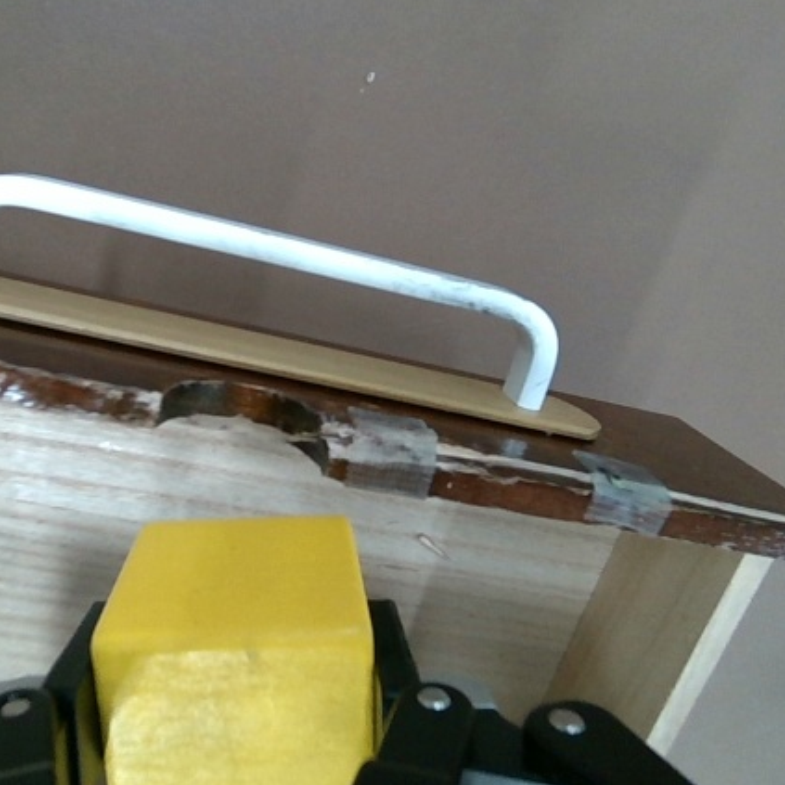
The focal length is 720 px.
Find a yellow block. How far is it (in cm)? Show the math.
Position in the image: (234, 633)
Opposite edges: (96, 672), (372, 663)
Size in pixels = sqrt((372 - 96)^2 + (672 - 663)^2) = 276 px
Physical size ≈ 4.8 cm
Distance = focal length * physical size / size in pixels = 720 * 4.8 / 276 = 12.5 cm
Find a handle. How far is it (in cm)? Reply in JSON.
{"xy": [19, 192], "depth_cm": 17.0}
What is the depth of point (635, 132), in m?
0.326
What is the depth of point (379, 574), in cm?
25.1
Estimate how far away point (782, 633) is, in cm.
42.6
